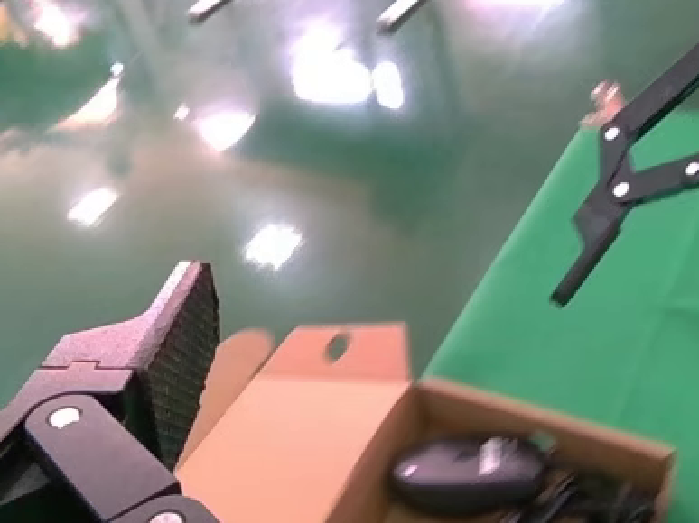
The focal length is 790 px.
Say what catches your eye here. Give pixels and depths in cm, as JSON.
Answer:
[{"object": "mouse", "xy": [465, 467], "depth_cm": 51.5}]

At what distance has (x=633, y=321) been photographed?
1.969 feet

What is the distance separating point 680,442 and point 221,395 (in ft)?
1.173

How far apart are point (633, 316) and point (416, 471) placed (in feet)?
0.715

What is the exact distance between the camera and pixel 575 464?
49.9 centimetres

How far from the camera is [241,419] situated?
602mm

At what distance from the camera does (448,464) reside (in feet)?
1.714

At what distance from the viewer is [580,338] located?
0.602m

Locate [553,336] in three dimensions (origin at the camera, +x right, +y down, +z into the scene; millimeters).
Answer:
(161, 59, 609)

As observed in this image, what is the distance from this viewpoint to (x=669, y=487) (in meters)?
0.459

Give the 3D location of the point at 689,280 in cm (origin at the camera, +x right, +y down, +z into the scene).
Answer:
(27.7, 1.6, 61.9)

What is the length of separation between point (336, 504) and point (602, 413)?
198 mm

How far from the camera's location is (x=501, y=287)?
663 millimetres

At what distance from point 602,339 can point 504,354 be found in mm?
76

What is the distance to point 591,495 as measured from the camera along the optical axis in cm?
48.3
